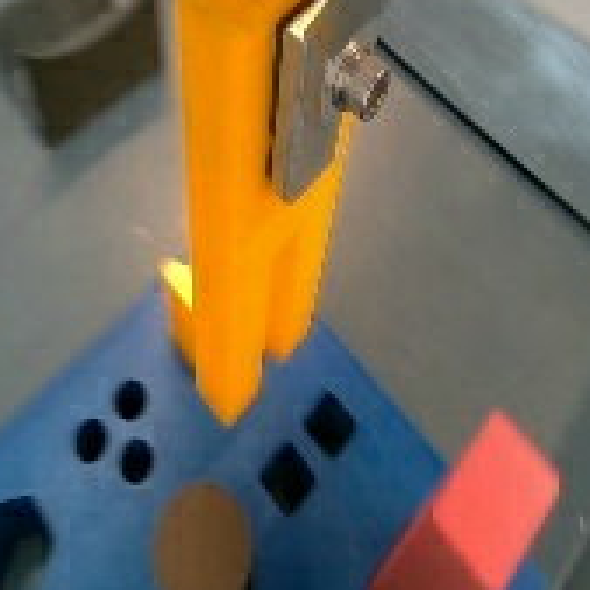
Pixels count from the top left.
Prompt: What is the distance between pixel (312,427) and pixel (308,26), measured point to point? Report lengths in cm. Digits only.
Response: 24.0

Prompt: camera distance: pixel (50,12) less than pixel (354,542)?
Response: no

Prompt: how much deeper in the frame is pixel (15,396) than pixel (308,26)
Report lengths in cm. Digits only.
Response: 22.7

Prompt: Range to pixel (588,270)? Report lengths in cm. Digits only.
Response: 42.9

Prompt: Say the depth of pixel (312,427). Report lengths in cm. Digits only.
Response: 33.1

Prompt: For this image, determine the depth of pixel (410,469). Report lengths in cm. Digits only.
Response: 30.0

